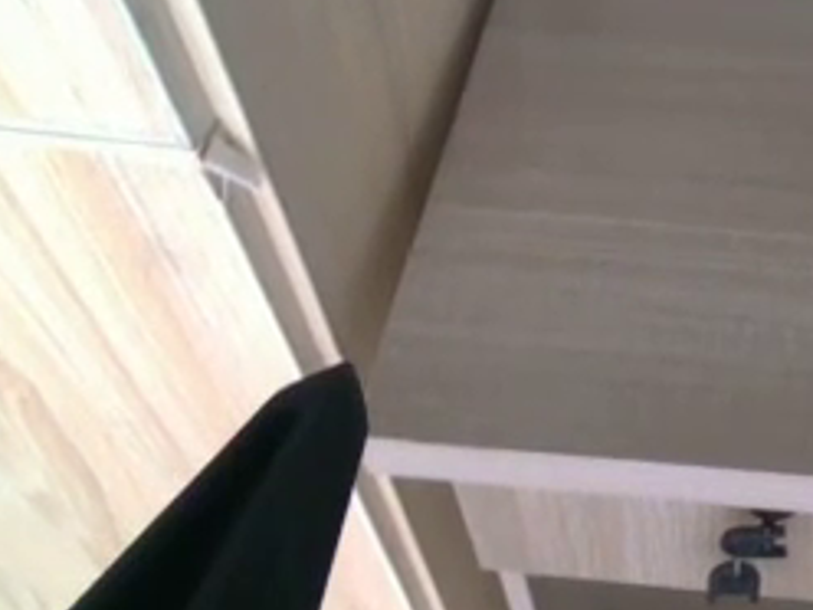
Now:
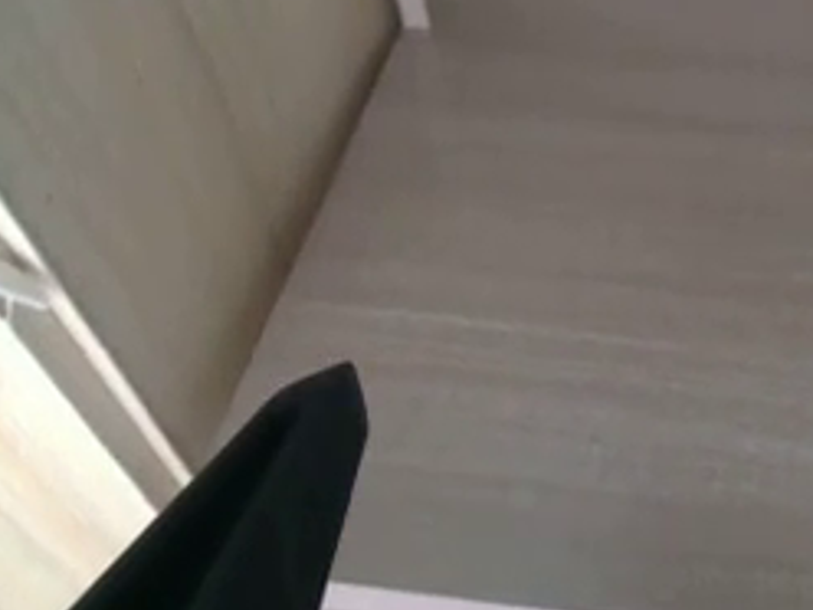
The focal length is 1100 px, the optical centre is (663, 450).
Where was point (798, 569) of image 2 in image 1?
out of view
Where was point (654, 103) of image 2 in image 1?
[755, 26]
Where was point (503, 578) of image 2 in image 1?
[672, 444]
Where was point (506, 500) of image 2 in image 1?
[665, 376]
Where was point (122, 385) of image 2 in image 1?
[304, 276]
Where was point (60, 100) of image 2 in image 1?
out of view
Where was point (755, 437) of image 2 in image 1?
out of view
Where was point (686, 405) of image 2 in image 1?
out of view
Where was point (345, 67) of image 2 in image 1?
out of view
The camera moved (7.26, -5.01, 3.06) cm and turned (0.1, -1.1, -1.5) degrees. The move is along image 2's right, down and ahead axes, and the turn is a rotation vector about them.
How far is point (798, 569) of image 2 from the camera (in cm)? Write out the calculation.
In image 1: out of view, so can't triangulate
Depth ~ 41.9 cm
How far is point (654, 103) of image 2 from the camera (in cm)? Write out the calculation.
In image 1: (755, 26)
Lens distortion: small
Without the rotation = (755, 26) rotated by (-0.1, 1.1, 1.5) degrees = (787, 30)
Disparity in x = 787 - 654 = 133 px
Pixels from centre = 787 - 663 = 124 px
Depth = (focal length * move right - pixels from centre * move ahead) / disparity = (1100 * 7.26 - 124 * 3.06) / 133 = (7986 - 379.44) / 133 = 7606.56 / 133 = 57.2 cm
